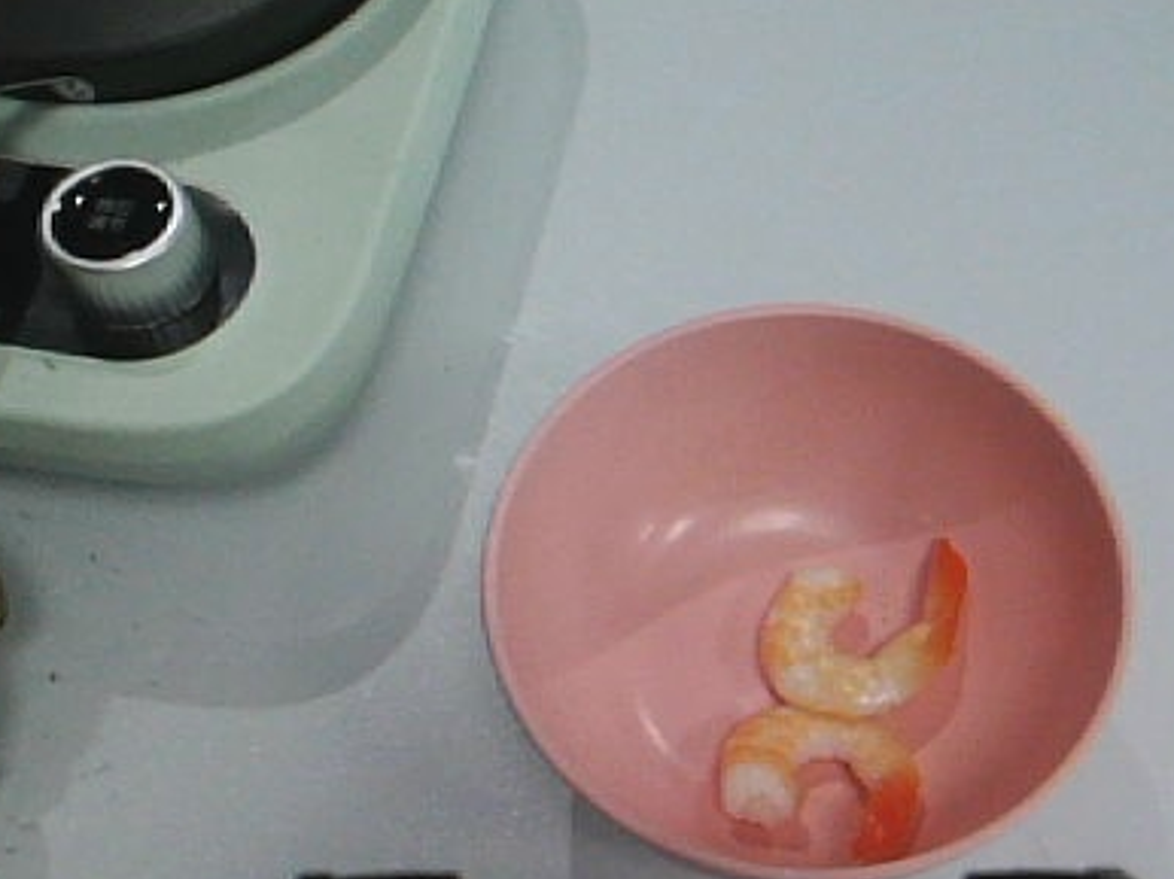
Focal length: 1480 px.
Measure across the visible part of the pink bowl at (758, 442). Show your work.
Physical size ≈ 13.4 cm
Opposite edges: (485, 596), (1126, 596)
Size in pixels = 1126 - 485 = 641 px
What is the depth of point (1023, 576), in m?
0.339
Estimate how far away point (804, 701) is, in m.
0.342
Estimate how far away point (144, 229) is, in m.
0.332
